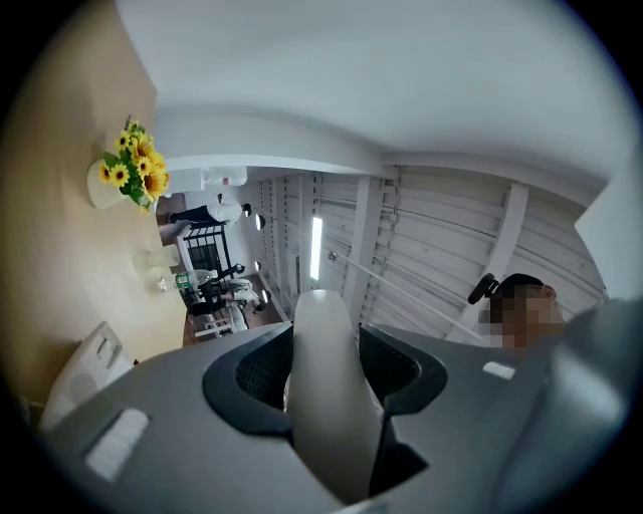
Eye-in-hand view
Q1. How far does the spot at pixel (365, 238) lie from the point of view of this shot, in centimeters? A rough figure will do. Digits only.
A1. 222

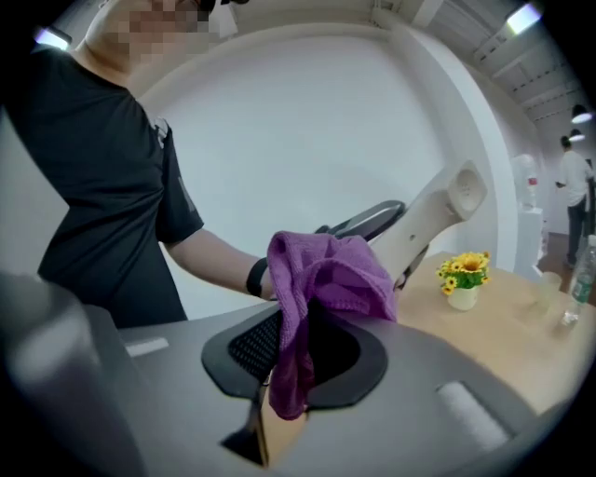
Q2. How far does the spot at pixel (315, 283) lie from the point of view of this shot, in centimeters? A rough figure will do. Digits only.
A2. 10

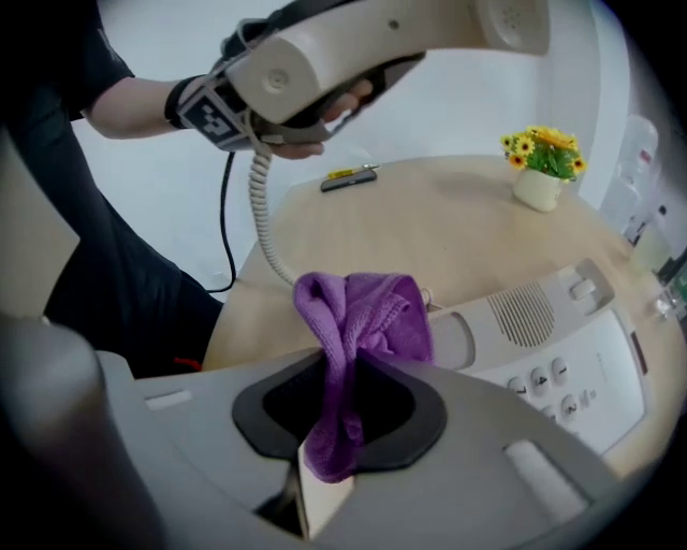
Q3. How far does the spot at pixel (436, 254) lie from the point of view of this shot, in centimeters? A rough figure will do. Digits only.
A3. 20

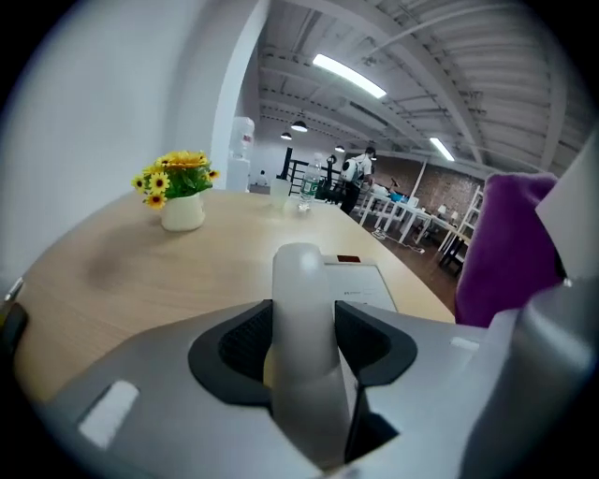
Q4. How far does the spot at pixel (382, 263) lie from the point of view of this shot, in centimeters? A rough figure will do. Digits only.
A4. 35

